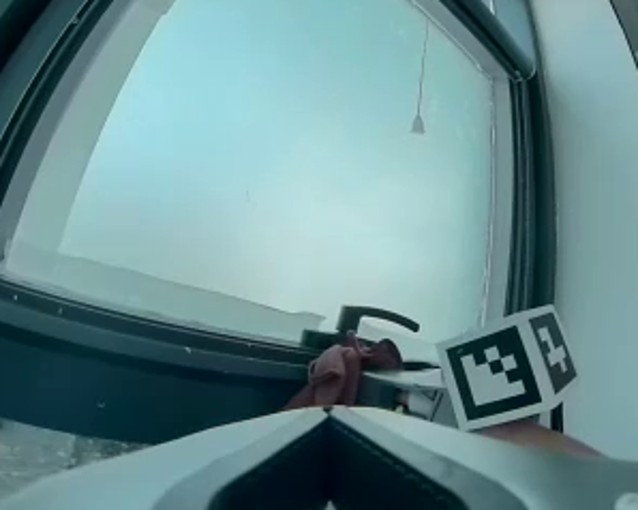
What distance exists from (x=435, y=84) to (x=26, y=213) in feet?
2.322

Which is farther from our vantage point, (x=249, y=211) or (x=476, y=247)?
(x=476, y=247)

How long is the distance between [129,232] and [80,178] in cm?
7.5

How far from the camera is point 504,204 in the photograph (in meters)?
0.664

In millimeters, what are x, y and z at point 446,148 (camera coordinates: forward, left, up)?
(602, -252, 210)

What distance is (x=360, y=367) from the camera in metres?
0.286

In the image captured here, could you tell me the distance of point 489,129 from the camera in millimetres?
716

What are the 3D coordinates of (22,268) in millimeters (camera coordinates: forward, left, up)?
(245, 282, -14)

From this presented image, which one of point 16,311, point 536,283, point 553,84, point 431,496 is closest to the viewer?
point 431,496

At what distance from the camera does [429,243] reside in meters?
0.549

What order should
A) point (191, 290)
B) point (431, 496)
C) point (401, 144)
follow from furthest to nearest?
point (401, 144)
point (191, 290)
point (431, 496)

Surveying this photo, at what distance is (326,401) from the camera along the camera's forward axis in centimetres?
26.9

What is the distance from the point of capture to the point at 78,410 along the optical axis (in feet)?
0.691

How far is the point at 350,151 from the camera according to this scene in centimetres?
46.7

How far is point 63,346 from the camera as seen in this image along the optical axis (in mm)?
210

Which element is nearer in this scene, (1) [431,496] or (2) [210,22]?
(1) [431,496]

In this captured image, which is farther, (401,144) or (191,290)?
(401,144)

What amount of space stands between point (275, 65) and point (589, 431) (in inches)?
32.61

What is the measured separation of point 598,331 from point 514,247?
9.41 inches

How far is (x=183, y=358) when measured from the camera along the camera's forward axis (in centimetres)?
25.2

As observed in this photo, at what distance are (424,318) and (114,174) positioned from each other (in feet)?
1.617

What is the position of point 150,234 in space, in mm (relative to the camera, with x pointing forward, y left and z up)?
(317, 176, 21)

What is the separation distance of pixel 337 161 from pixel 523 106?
0.586 m
